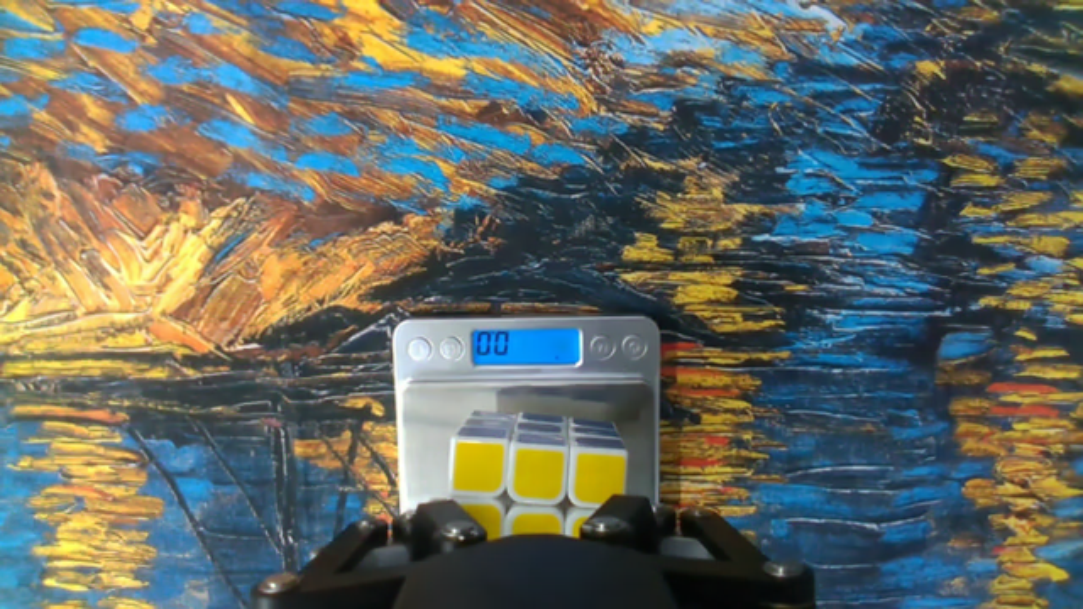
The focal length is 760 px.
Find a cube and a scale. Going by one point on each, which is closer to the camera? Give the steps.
Cube: pixel (603, 476), depth ≈ 20.0 cm
Scale: pixel (569, 366), depth ≈ 30.2 cm
Compare the depths: 20.0 < 30.2
Closer: cube
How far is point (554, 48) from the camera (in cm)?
29.3
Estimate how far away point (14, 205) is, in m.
0.30
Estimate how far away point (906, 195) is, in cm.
29.8
